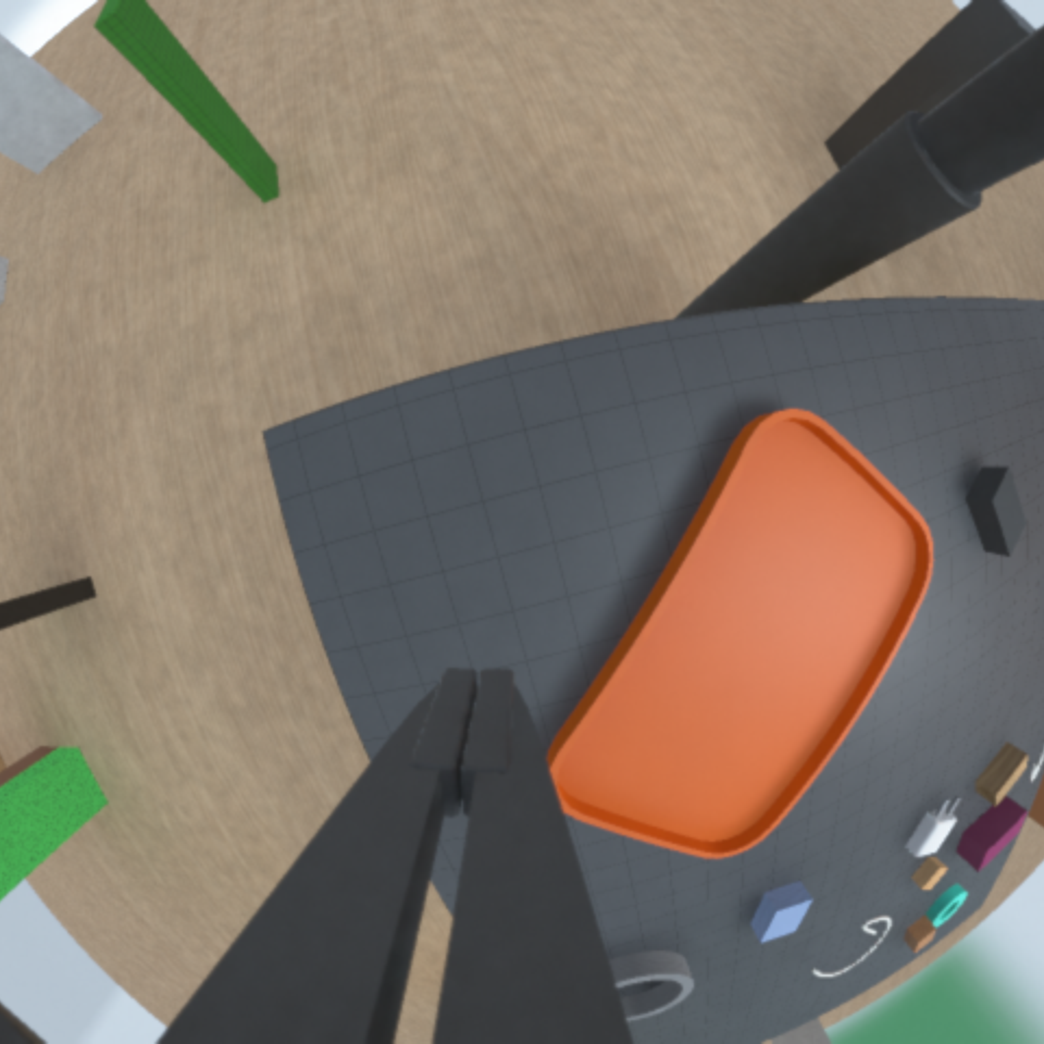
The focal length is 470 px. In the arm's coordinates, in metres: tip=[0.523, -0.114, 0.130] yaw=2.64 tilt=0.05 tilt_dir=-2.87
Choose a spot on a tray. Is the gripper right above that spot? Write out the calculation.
Tray: pixel (749, 647)
Spot straight below the gripper: (492, 586)
Offset right in the image ≈ 0.126 m
Offset up in the image ≈ -0.035 m
Image right, in the arm's axes = (cos(yaw), sin(yaw)) = (cos(2.64), sin(2.64)) = (-0.877, 0.481)
Image up, in the arm's axes = (-sin(yaw), cos(yaw)) = (-0.481, -0.877)
Move = offset right × image right + offset up × image up = 0.126 × (-0.877, 0.481) + (-0.035) × (-0.481, -0.877) = (-0.094, 0.091) m
Goal = tip + move = (0.523, -0.114) + (-0.094, 0.091) = (0.429, -0.023) m
Distance to move = √((-0.094)² + 0.091²) = 0.131 m
Lined up (within 0.02 m)? 0.131 ≥ 0.02, so no
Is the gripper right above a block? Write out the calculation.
Block: pixel (997, 510)
Spot straight below the gripper: (492, 586)
Offset right in the image ≈ 0.311 m
Offset up in the image ≈ 0.035 m
Image right, in the arm's axes = (cos(yaw), sin(yaw)) = (cos(2.64), sin(2.64)) = (-0.877, 0.481)
Image up, in the arm's axes = (-sin(yaw), cos(yaw)) = (-0.481, -0.877)
Move = offset right × image right + offset up × image up = 0.311 × (-0.877, 0.481) + 0.035 × (-0.481, -0.877) = (-0.290, 0.119) m
Goal = tip + move = (0.523, -0.114) + (-0.290, 0.119) = (0.233, 0.005) m
Distance to move = √((-0.290)² + 0.119²) = 0.313 m
Lined up (within 0.02 m)? 0.313 ≥ 0.02, so no
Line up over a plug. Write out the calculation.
Plug: pixel (931, 829)
Spot straight below the gripper: (492, 586)
Offset right in the image ≈ 0.355 m
Offset up in the image ≈ -0.229 m
Image right, in the arm's axes = (cos(yaw), sin(yaw)) = (cos(2.64), sin(2.64)) = (-0.877, 0.481)
Image up, in the arm's axes = (-sin(yaw), cos(yaw)) = (-0.481, -0.877)
Move = offset right × image right + offset up × image up = 0.355 × (-0.877, 0.481) + (-0.229) × (-0.481, -0.877) = (-0.201, 0.372) m
Goal = tip + move = (0.523, -0.114) + (-0.201, 0.372) = (0.322, 0.258) m
Distance to move = √((-0.201)² + 0.372²) = 0.423 m
Lined up already (within 0.02 m)? 0.423 ≥ 0.02, so no
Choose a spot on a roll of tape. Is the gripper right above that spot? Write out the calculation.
Roll of tape: pixel (651, 968)
Spot straight below the gripper: (492, 586)
Offset right in the image ≈ 0.107 m
Offset up in the image ≈ -0.296 m
Image right, in the arm's axes = (cos(yaw), sin(yaw)) = (cos(2.64), sin(2.64)) = (-0.877, 0.481)
Image up, in the arm's axes = (-sin(yaw), cos(yaw)) = (-0.481, -0.877)
Move = offset right × image right + offset up × image up = 0.107 × (-0.877, 0.481) + (-0.296) × (-0.481, -0.877) = (0.049, 0.311) m
Goal = tip + move = (0.523, -0.114) + (0.049, 0.311) = (0.572, 0.197) m
Distance to move = √(0.049² + 0.311²) = 0.315 m
Lined up (within 0.02 m)? 0.315 ≥ 0.02, so no
